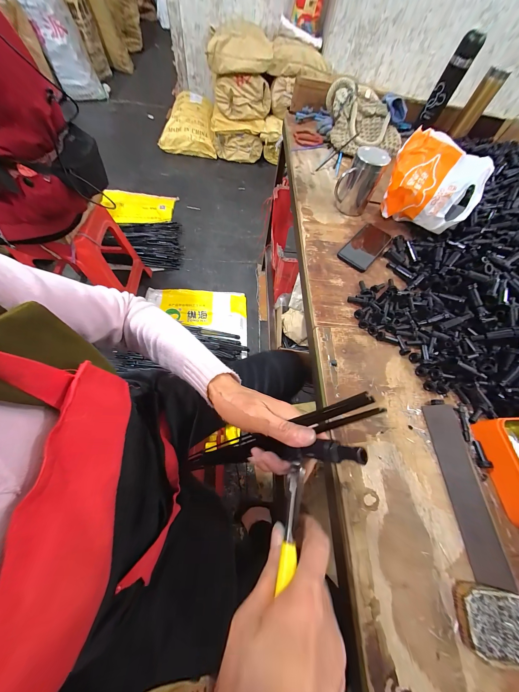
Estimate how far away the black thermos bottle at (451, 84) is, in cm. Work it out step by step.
Edges: (479, 30), (421, 126)
Real size ≈ 36.4 cm
Size in the image = √((479 − 421)² + (126 − 30)²) = 112 px
Focal length ≈ 220 px
Depth = focal length × real size ÷ size in the image = 220 × 36.4 ÷ 112 = 71.5 cm
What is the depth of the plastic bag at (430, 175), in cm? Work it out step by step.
Edges: (449, 136), (420, 227)
Real size ≈ 22.2 cm
Size in the image = √((449 − 420)² + (227 − 136)²) = 96 px
Depth = focal length × real size ÷ size in the image = 220 × 22.2 ÷ 96 = 50.9 cm
